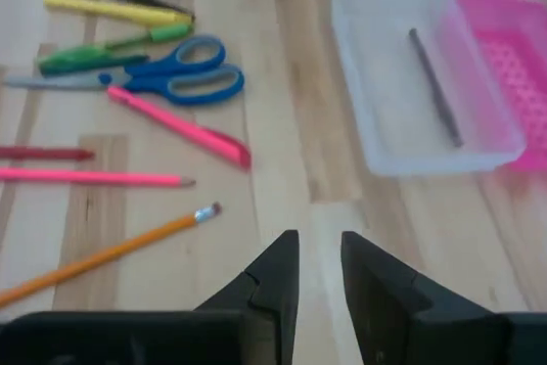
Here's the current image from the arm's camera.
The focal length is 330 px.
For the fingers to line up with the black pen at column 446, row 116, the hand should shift fourteen centimetres to the right.
